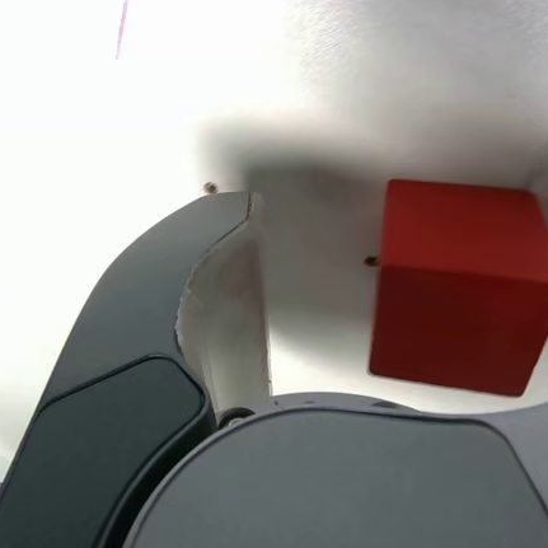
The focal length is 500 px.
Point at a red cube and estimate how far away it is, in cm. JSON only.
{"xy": [472, 286], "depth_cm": 11.1}
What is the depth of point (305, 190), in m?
0.153
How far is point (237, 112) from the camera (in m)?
0.143
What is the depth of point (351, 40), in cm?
12.3
